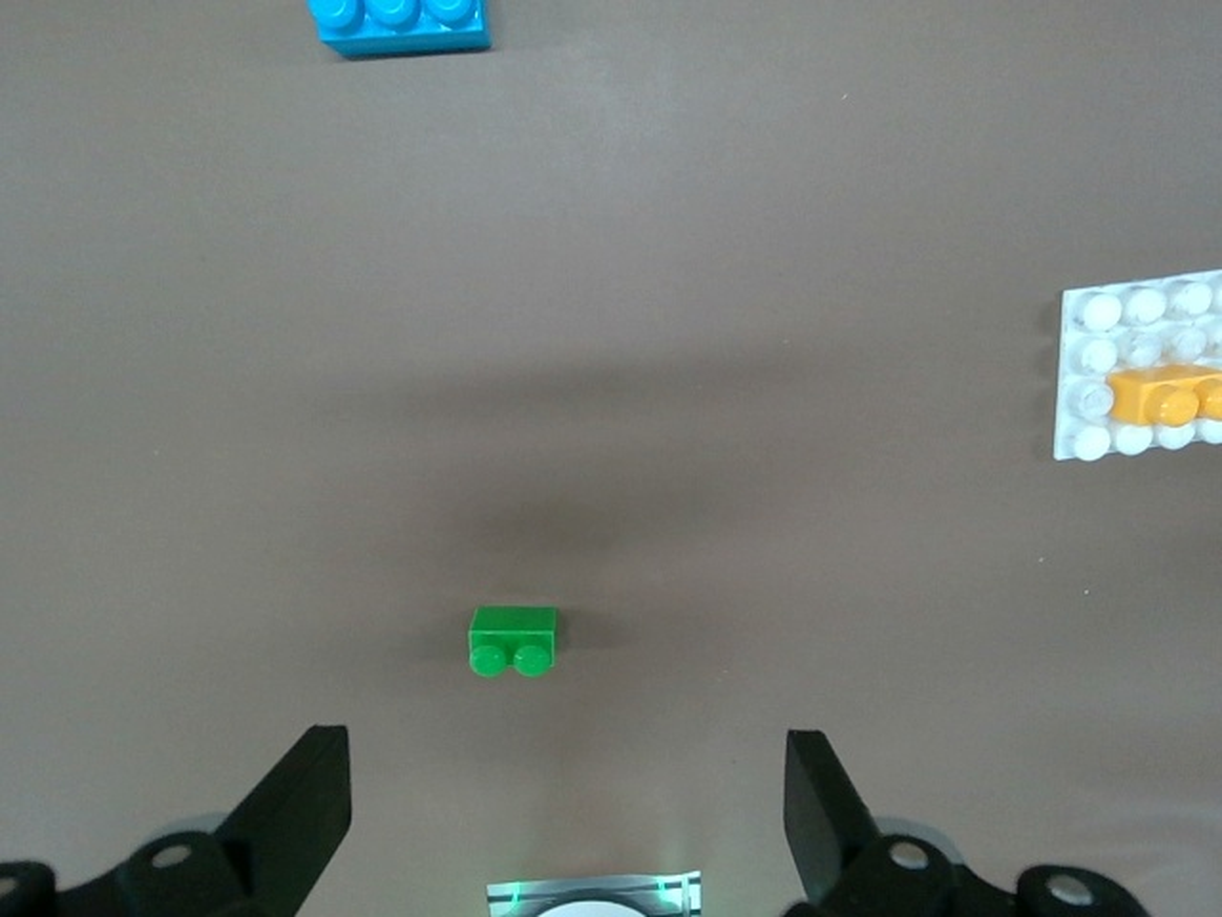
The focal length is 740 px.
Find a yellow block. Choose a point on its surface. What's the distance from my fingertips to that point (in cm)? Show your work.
Where the fingertips would meet: at (570, 746), depth ≈ 16.4 cm
Yellow block: at (1169, 396), depth ≈ 50.8 cm
Ahead = object depth − fingertip depth = 50.8 − 16.4 = 34.4 cm
Right of the fingertips ≈ 39.3 cm
Down from the fingertips ≈ -11.1 cm
Total distance = √(ahead² + right² + down²) = √(34.4² + 39.3² + (-11.1)²) = 53.4 cm
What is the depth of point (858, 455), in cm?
55.4
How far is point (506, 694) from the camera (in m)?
0.61
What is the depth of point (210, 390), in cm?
51.6
